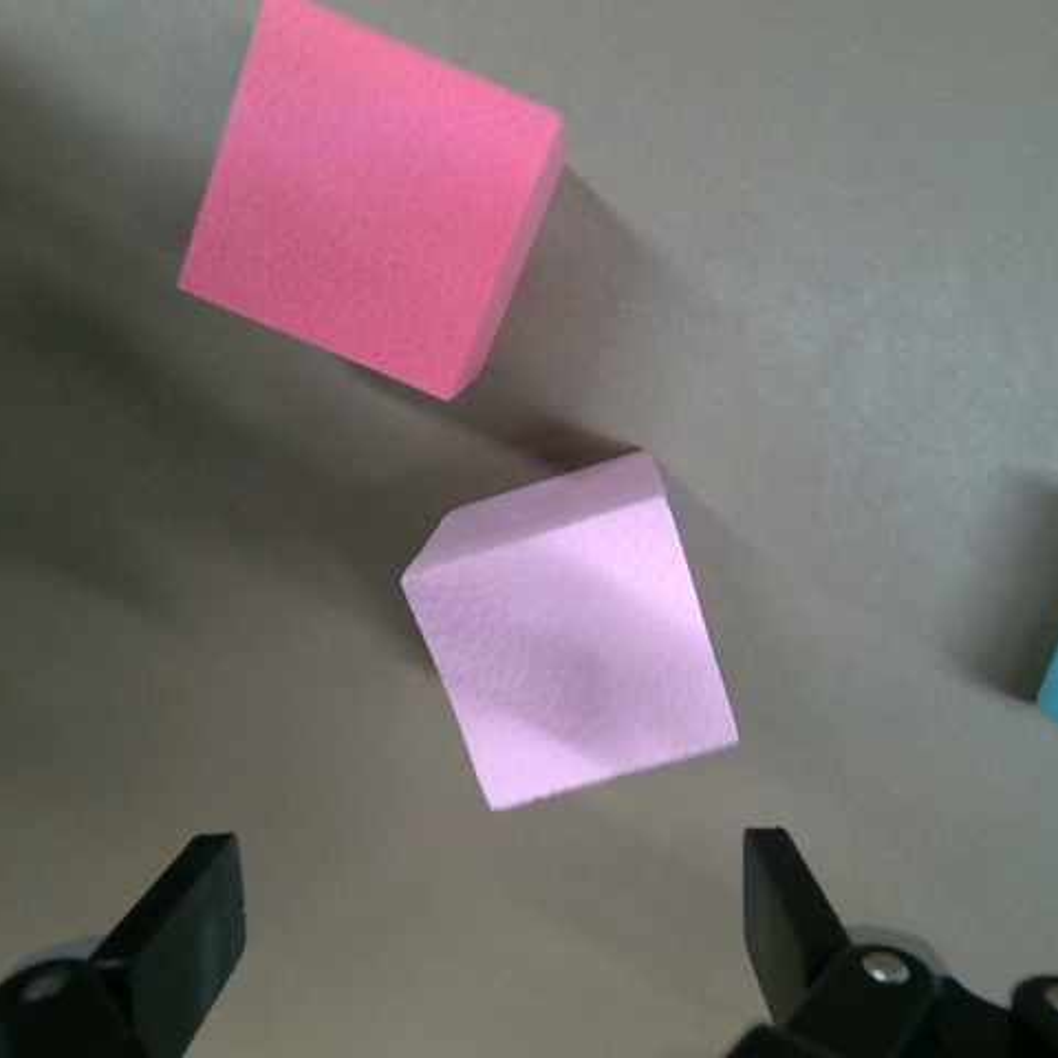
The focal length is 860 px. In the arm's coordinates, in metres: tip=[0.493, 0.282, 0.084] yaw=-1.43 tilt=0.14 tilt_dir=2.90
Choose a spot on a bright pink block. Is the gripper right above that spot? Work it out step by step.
Bright pink block: at (382, 181)
Spot straight below the gripper: (507, 776)
Gap right in the image ≈ -0.021 m
Gap up in the image ≈ 0.123 m
Image right, in the arm's axes = (cos(yaw), sin(yaw)) = (cos(-1.43), sin(-1.43)) = (0.140, -0.990)
Image up, in the arm's axes = (-sin(yaw), cos(yaw)) = (0.990, 0.140)
Move = gap right × image right + gap up × image up = -0.021 × (0.140, -0.990) + 0.123 × (0.990, 0.140) = (0.119, 0.038) m
Goal = tip + move = (0.493, 0.282) + (0.119, 0.038) = (0.612, 0.320) m
Length of the move = √(0.119² + 0.038²) = 0.125 m
Lined up (within 0.02 m)? 0.125 ≥ 0.02, so no
